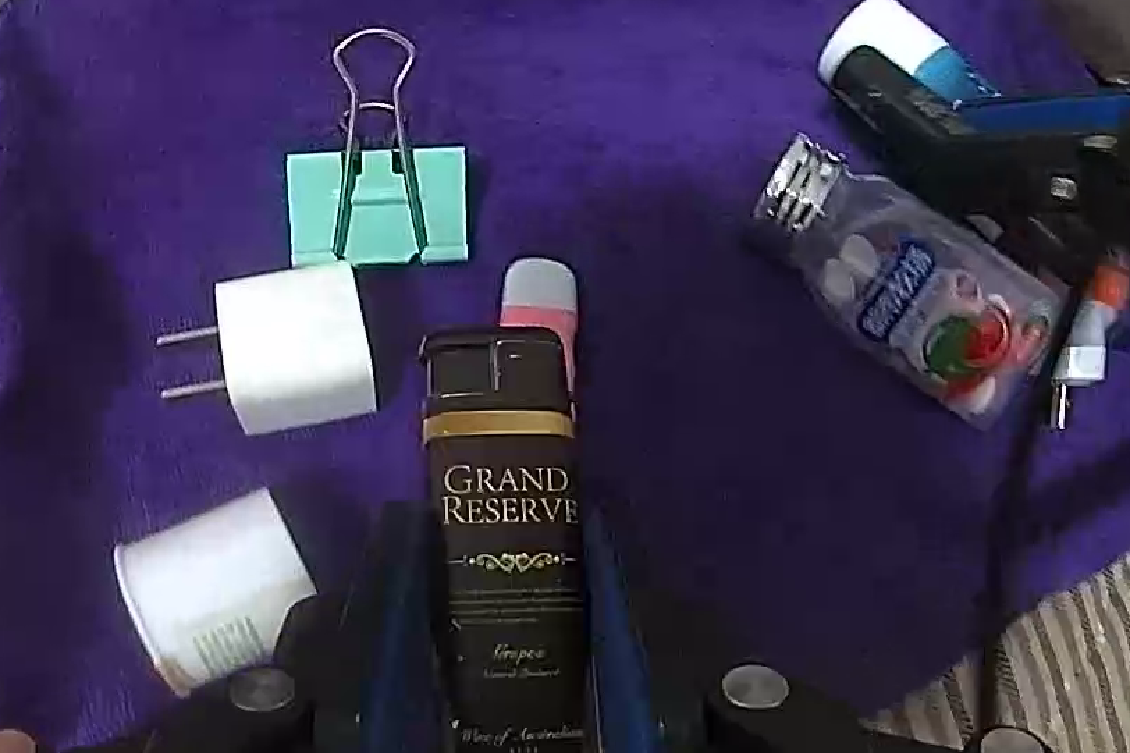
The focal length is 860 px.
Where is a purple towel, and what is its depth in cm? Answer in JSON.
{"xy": [629, 39], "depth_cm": 24.1}
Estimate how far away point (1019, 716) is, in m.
0.156
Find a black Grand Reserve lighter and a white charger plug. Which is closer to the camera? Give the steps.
Black Grand Reserve lighter: at (514, 568), depth ≈ 11.2 cm
White charger plug: at (295, 352), depth ≈ 15.5 cm
Comparison: 11.2 < 15.5
Answer: black Grand Reserve lighter
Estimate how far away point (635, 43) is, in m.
0.241
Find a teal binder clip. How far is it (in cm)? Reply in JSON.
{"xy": [379, 206], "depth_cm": 18.9}
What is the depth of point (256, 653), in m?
0.132
